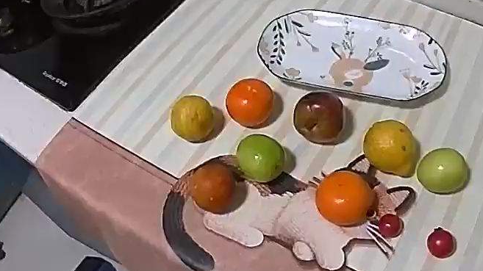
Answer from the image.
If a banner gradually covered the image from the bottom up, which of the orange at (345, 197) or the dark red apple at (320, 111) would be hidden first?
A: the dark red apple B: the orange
B

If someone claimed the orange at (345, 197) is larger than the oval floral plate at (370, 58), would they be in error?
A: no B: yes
B

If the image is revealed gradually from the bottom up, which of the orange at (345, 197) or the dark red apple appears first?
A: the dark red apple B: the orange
B

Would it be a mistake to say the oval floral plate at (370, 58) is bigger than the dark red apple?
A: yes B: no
B

